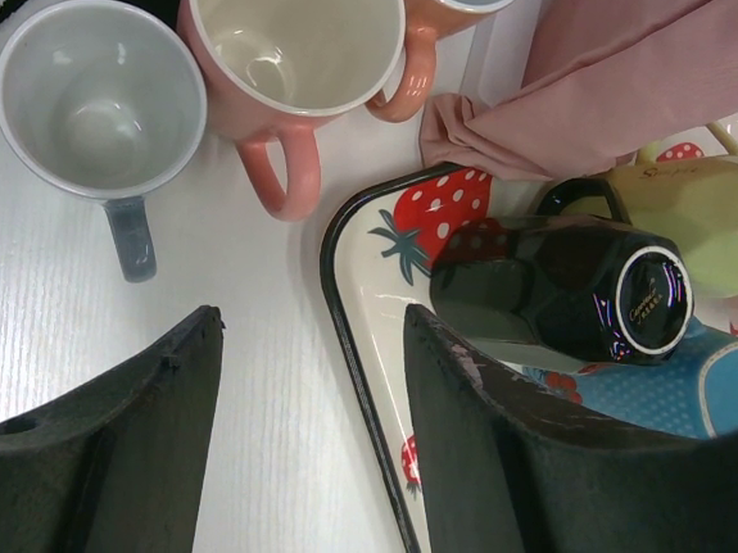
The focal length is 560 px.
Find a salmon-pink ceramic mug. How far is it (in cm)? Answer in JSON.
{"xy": [291, 4], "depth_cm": 25.5}
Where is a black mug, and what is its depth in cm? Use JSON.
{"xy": [560, 290], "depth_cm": 24.1}
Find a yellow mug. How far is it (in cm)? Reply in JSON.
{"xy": [730, 203], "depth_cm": 26.8}
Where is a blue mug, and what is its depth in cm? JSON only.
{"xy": [696, 398], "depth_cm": 25.8}
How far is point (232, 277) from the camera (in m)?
0.29
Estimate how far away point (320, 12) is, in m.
0.25
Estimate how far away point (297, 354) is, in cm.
29.8
